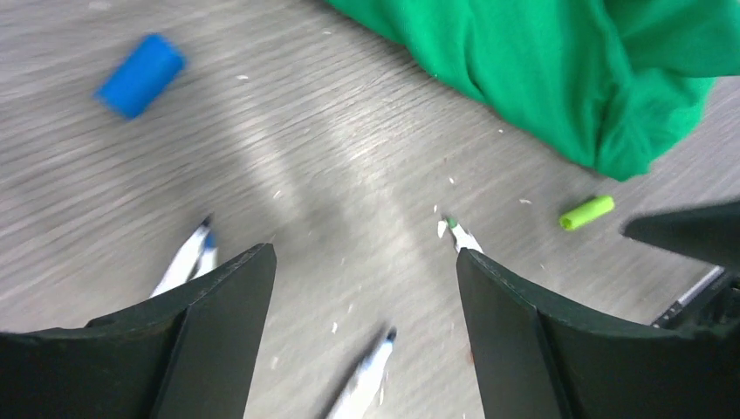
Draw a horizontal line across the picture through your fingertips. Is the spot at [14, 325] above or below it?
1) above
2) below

2

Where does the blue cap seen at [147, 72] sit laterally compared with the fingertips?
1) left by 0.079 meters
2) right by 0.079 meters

1

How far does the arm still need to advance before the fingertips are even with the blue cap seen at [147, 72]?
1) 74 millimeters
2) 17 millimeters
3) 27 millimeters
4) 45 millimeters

4

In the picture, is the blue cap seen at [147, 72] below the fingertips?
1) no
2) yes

1

